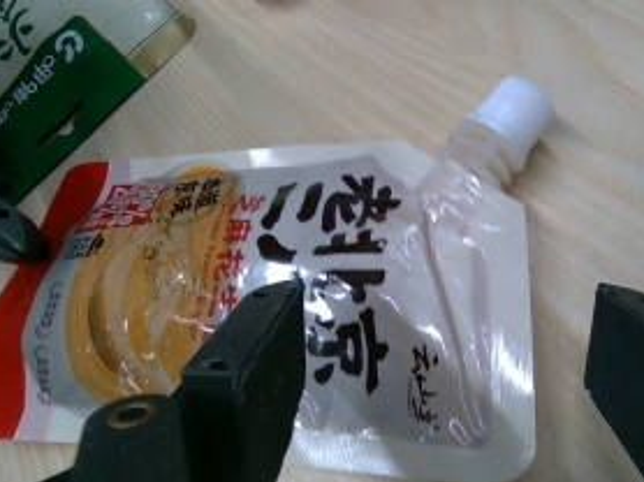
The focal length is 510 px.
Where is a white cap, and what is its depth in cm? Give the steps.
Location: (510, 114)
Edge pixels: (491, 91), (540, 133)
Size in pixels = √((540 − 491)² + (133 − 91)²) = 65 px
Real size ≈ 1.7 cm
Distance from the camera = focal length × real size / size in pixels = 510 × 1.7 / 65 = 13.3 cm
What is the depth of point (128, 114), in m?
0.193
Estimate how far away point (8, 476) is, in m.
0.146
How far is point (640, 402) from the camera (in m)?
0.077
